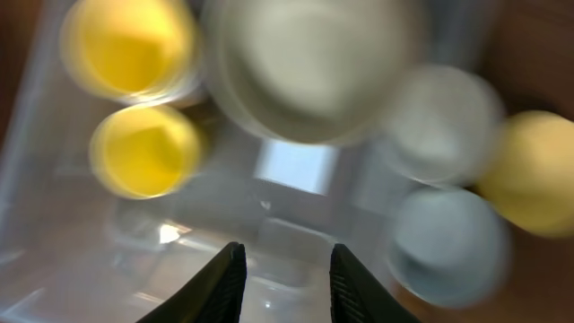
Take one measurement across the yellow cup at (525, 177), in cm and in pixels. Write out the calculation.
True span ≈ 13.7 cm
Endpoints: (525, 112), (525, 229)
Apparent span = 229 - 112 = 117 px
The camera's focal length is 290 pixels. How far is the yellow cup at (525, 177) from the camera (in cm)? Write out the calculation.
Depth = focal length × true span / apparent span = 290 × 13.7 / 117 = 34.0 cm
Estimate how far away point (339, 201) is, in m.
0.340
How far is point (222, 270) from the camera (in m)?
0.080
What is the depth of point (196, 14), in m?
0.325
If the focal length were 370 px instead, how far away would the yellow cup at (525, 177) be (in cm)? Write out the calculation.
Depth = focal length × true span / apparent span = 370 × 13.7 / 117 = 43.3 cm
